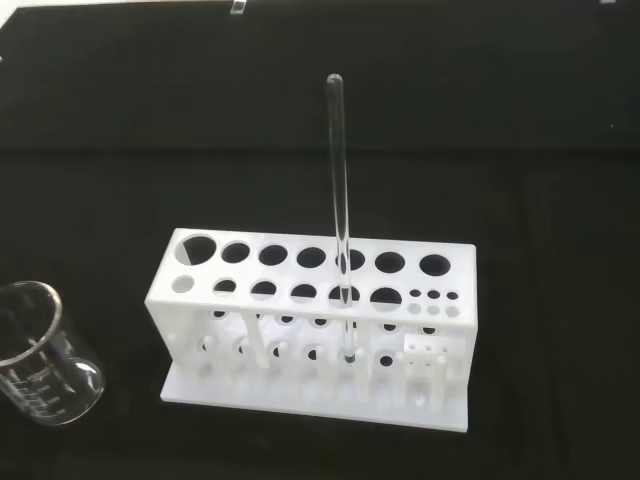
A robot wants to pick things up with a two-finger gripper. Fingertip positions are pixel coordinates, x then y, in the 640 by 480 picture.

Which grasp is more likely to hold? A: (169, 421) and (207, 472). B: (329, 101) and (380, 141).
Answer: B

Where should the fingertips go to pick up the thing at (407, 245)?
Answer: [[300, 114], [358, 154]]

